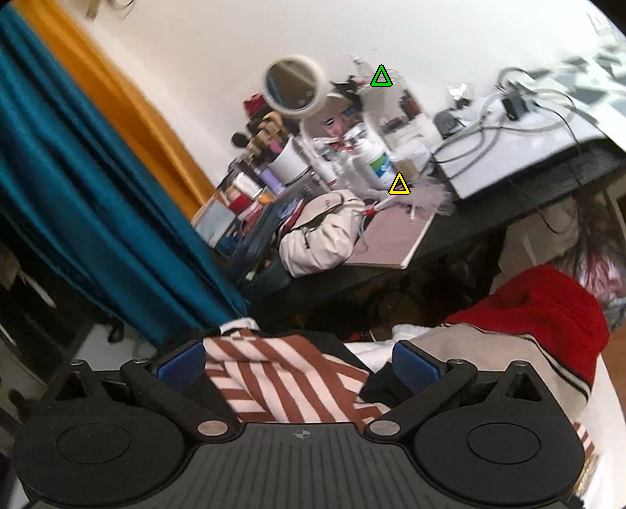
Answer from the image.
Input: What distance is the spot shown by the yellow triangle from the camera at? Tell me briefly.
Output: 732 millimetres.
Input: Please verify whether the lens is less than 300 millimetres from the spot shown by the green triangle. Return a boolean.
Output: false
